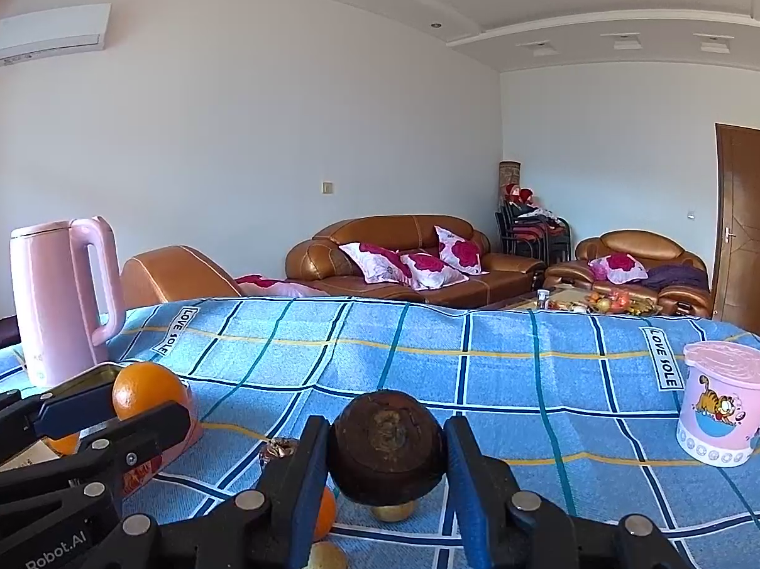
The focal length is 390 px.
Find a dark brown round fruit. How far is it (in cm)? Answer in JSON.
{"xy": [387, 444], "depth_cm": 10.9}
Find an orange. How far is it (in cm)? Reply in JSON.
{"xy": [143, 385], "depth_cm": 14.4}
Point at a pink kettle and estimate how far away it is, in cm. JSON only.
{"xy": [63, 334], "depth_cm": 37.7}
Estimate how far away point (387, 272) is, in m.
2.408
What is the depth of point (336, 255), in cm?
253.4
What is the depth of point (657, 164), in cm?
298.8
